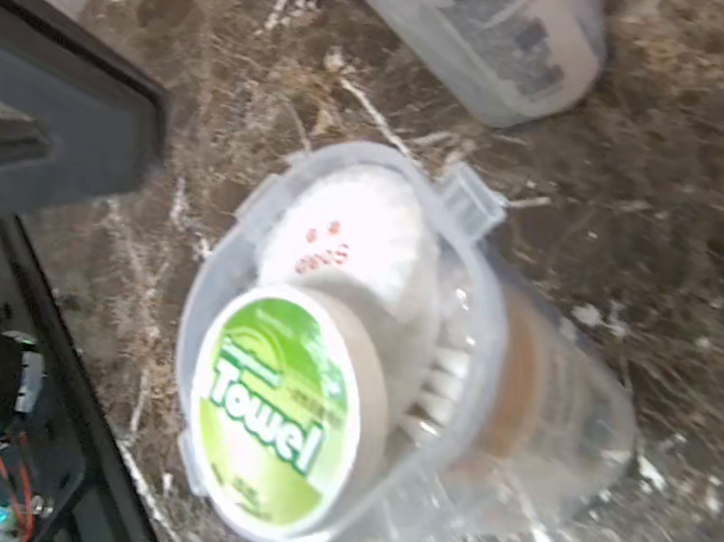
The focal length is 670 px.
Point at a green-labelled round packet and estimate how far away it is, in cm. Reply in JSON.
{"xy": [291, 398], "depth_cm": 12.8}
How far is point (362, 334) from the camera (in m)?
0.128
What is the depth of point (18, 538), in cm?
37.3
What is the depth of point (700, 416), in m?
0.224
